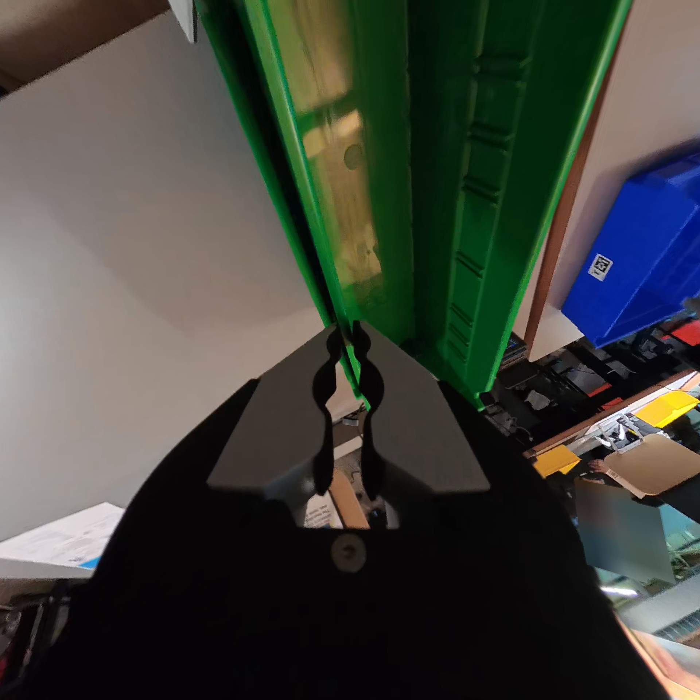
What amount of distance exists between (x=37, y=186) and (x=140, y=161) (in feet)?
0.261

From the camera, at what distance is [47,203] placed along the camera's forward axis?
9.50 inches

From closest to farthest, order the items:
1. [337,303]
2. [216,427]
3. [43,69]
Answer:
[216,427]
[337,303]
[43,69]

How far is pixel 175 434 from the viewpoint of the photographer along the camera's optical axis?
1.601 feet

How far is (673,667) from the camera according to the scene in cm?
380.6

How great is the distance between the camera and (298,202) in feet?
0.454

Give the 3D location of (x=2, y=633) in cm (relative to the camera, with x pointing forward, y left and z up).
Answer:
(218.9, 259.3, -211.5)

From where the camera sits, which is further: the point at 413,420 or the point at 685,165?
the point at 685,165

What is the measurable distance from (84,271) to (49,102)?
0.133 meters

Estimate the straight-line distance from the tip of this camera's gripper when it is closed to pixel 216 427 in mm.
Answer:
90

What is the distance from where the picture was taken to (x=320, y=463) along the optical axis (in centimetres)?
7.1

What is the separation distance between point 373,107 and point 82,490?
27.26 inches

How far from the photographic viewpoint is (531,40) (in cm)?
10.7

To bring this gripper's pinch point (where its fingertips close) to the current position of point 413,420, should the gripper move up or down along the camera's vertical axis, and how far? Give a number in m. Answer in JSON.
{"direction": "down", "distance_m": 0.034}

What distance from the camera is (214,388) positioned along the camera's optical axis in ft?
1.467

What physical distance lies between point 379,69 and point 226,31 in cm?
8.6

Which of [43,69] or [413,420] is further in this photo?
[43,69]

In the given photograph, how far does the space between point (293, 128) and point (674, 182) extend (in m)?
0.567

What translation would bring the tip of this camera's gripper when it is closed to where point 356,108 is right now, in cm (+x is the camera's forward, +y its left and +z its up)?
(0.8, -0.3, 11.8)

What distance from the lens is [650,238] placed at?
16.52 inches

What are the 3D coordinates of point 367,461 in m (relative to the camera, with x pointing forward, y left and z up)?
(0.078, -0.005, -0.030)

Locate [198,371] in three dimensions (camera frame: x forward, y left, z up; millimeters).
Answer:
(415, 215, -31)

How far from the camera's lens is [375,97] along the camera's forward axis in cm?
16.2

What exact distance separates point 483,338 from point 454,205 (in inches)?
3.59

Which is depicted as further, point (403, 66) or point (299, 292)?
point (299, 292)

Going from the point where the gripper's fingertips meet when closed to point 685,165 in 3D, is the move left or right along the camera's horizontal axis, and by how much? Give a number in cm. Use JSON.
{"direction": "right", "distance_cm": 45.7}

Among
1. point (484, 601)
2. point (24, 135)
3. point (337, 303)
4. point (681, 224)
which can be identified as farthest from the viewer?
point (681, 224)
